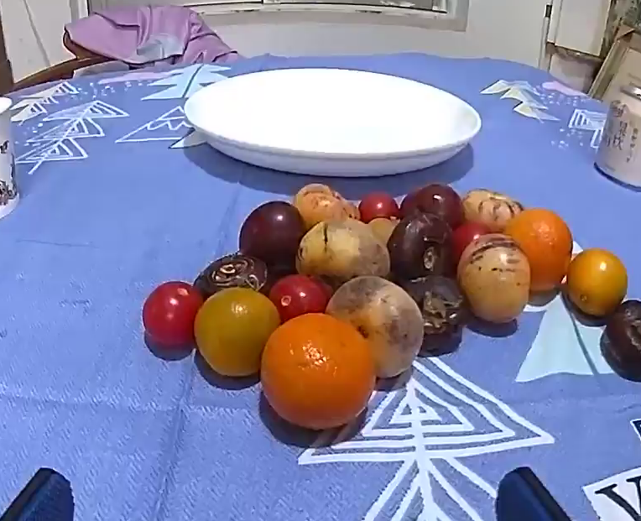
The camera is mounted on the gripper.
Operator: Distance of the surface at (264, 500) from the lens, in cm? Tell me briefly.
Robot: It's 17.2cm away.
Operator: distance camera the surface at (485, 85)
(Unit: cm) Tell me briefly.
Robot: Close to 65.9cm.
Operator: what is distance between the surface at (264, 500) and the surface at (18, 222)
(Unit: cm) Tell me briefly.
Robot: approx 28.3cm
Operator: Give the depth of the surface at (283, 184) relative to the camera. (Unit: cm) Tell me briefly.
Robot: It's 37.9cm away.
